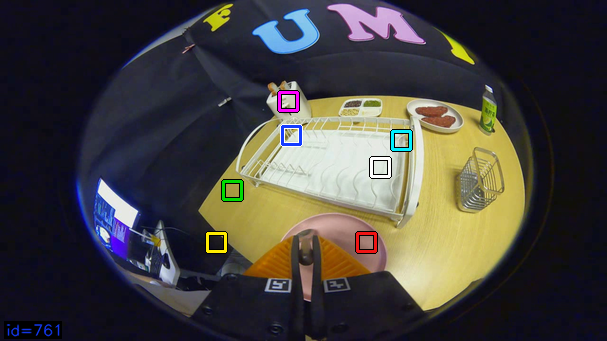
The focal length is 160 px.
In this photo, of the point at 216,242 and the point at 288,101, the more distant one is the point at 216,242.
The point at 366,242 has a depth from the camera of 22.4 centimeters.
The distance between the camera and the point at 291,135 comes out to 52.3 centimeters.
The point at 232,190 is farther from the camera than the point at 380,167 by 17.7 centimeters.
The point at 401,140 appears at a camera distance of 33.3 centimeters.
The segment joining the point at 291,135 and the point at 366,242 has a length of 44.4 centimeters.
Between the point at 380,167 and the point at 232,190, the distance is 46.1 centimeters.
